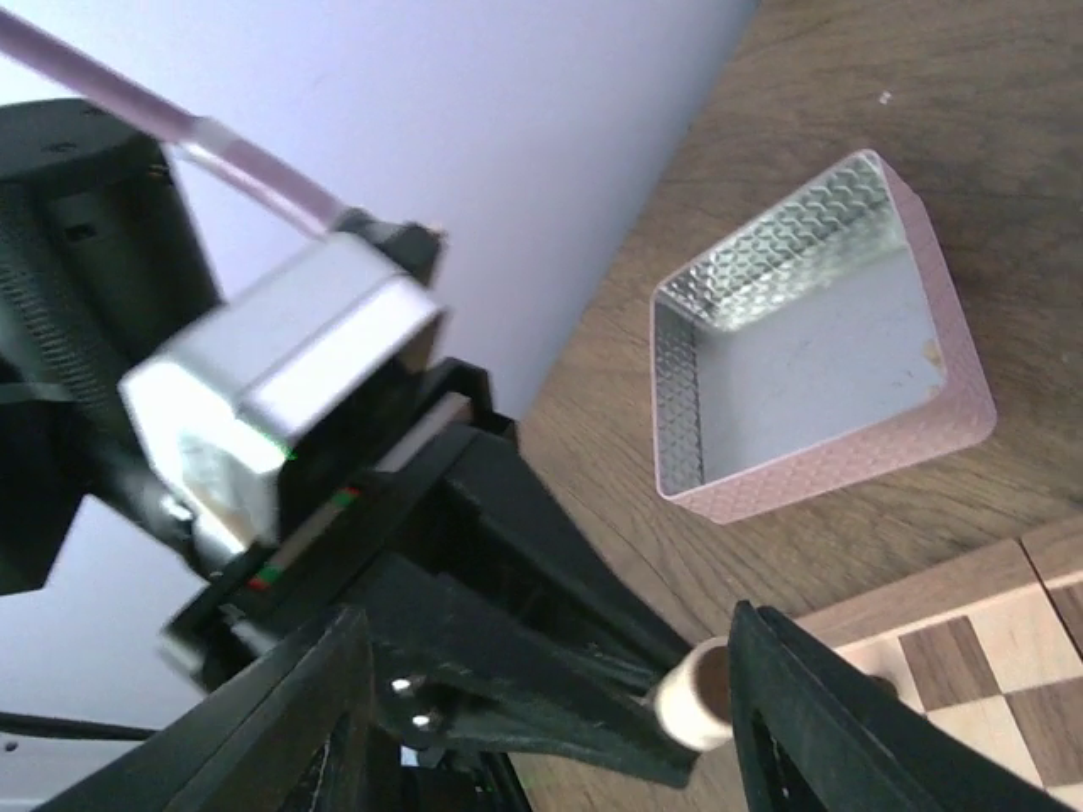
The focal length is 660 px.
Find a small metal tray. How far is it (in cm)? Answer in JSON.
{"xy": [818, 367], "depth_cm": 39.8}
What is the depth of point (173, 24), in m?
0.505
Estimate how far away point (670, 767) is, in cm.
13.4
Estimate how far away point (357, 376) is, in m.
0.099
